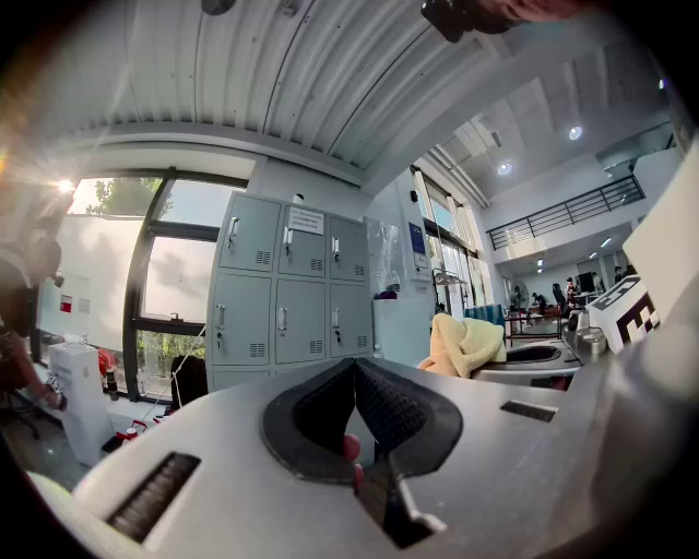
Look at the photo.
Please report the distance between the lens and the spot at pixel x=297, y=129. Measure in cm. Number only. 117.8
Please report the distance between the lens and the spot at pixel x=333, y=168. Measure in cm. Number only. 148.7
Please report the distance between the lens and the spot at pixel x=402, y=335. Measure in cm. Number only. 102.5
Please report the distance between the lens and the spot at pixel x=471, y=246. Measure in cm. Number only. 409.8
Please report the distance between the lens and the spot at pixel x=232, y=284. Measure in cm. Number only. 64.7
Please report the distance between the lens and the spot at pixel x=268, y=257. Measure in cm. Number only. 75.5
